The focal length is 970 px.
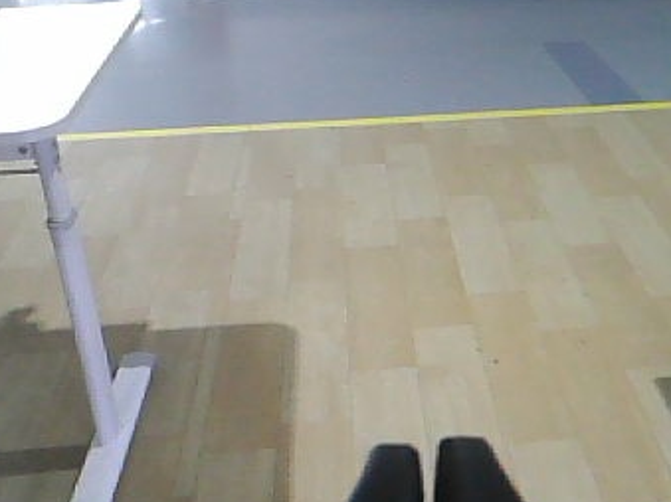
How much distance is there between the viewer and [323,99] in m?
3.165

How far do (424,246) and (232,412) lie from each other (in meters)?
0.694

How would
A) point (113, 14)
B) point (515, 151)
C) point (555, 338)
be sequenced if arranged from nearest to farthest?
point (113, 14), point (555, 338), point (515, 151)

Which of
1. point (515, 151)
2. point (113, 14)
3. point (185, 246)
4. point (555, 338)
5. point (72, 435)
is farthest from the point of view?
point (515, 151)

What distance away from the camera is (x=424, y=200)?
2433 mm

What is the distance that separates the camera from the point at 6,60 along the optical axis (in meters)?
1.313

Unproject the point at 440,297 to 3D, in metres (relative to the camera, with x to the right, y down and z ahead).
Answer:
(0.215, 0.096, 1.993)

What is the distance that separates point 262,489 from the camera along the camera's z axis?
1.508m

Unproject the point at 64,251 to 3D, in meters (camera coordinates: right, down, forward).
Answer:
(-0.380, 0.002, 1.434)

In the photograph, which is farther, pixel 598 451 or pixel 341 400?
pixel 341 400

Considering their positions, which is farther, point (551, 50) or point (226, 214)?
point (551, 50)

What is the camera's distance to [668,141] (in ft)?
8.786

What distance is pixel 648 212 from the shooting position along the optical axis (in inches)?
89.63

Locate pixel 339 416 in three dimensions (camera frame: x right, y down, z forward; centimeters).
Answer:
(0.8, 28.1, 166.0)

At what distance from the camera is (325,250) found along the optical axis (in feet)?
7.282

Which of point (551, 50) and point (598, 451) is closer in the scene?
point (598, 451)

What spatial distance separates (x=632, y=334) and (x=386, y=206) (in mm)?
785

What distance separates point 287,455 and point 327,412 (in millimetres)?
123

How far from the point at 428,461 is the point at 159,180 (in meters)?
2.589

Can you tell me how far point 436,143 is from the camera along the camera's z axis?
276.5 centimetres

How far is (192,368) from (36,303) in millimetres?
453

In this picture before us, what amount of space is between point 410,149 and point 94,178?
0.854m

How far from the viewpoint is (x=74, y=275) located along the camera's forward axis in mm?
1455
